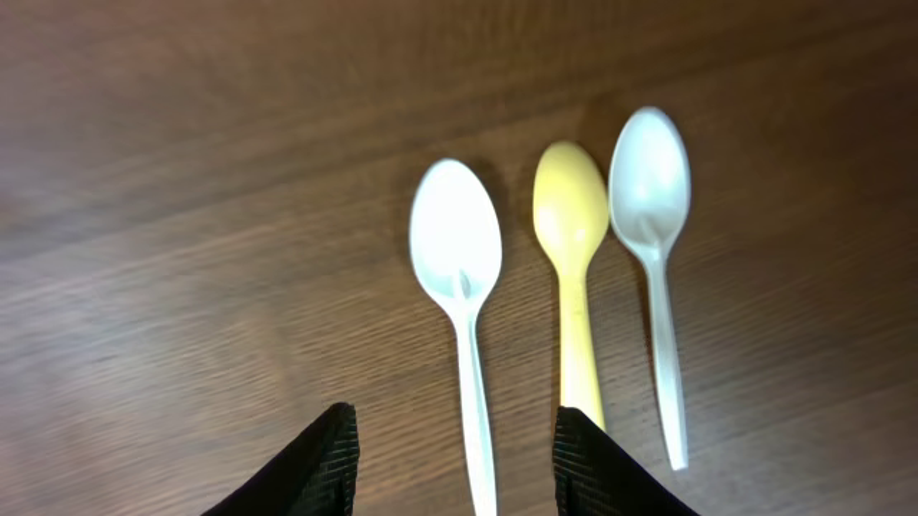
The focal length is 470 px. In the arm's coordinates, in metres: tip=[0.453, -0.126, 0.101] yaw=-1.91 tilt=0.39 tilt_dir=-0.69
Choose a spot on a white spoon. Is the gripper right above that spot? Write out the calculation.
White spoon: at (453, 237)
Where the gripper would land: (419, 320)
Error right in the image ≈ 0.014 m
Error up in the image ≈ 0.037 m
Image right, in the arm's axes = (cos(yaw), sin(yaw)) = (cos(-1.91), sin(-1.91)) = (-0.333, -0.943)
Image up, in the arm's axes = (-sin(yaw), cos(yaw)) = (0.943, -0.333)
Move = error right × image right + error up × image up = 0.014 × (-0.333, -0.943) + 0.037 × (0.943, -0.333) = (0.030, -0.026) m
New position = tip + move = (0.453, -0.126) + (0.030, -0.026) = (0.483, -0.152) m
Length of the move = √(0.030² + (-0.026)²) = 0.040 m
Lined up (within 0.02 m)? 0.040 ≥ 0.02, so no
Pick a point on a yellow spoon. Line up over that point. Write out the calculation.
Yellow spoon: at (568, 195)
Where the gripper would land: (419, 320)
Error right in the image ≈ 0.062 m
Error up in the image ≈ 0.055 m
Image right, in the arm's axes = (cos(yaw), sin(yaw)) = (cos(-1.91), sin(-1.91)) = (-0.333, -0.943)
Image up, in the arm's axes = (-sin(yaw), cos(yaw)) = (0.943, -0.333)
Move = error right × image right + error up × image up = 0.062 × (-0.333, -0.943) + 0.055 × (0.943, -0.333) = (0.031, -0.077) m
New position = tip + move = (0.453, -0.126) + (0.031, -0.077) = (0.484, -0.203) m
Length of the move = √(0.031² + (-0.077)²) = 0.083 m
Lined up to begin with (within 0.02 m)? 0.083 ≥ 0.02, so no
